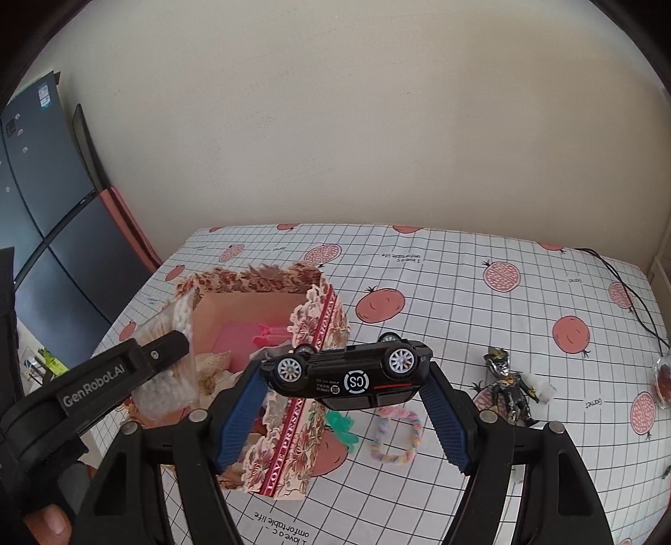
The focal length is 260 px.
Query: Quick one: how much further out is the surface at 149,223 than the surface at 472,362, in metres?
Result: Something like 0.833 m.
Query: Quick one: how much further out is the surface at 204,171 than the surface at 439,452, in metres?
Result: Something like 0.458 m.
Query: Quick one: how much further out is the surface at 305,175 than the surface at 383,94, in metres?
Result: Something like 0.203 m.
Query: What distance separates the surface at 506,201 from the camera, in metres?
Result: Its depth is about 0.408 m.
